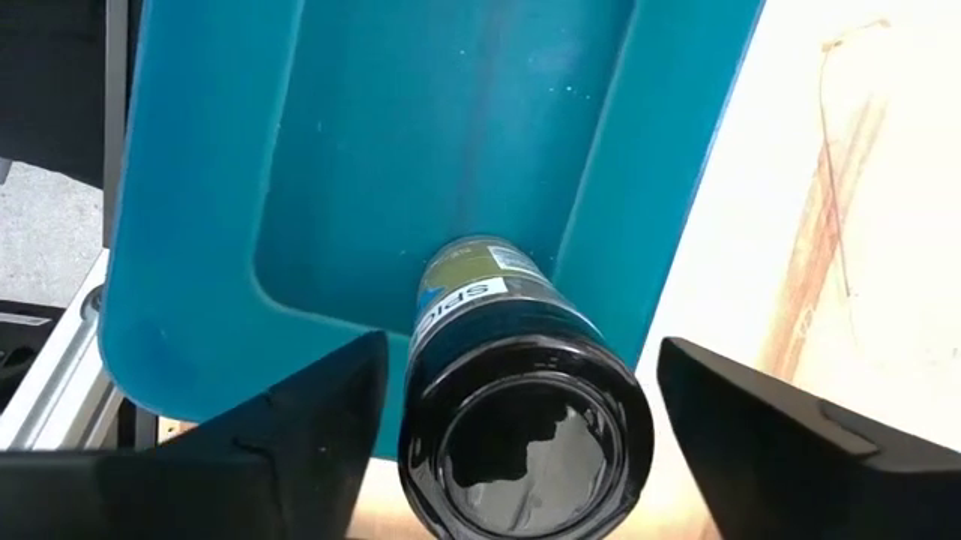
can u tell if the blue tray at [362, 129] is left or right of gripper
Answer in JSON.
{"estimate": "left"}

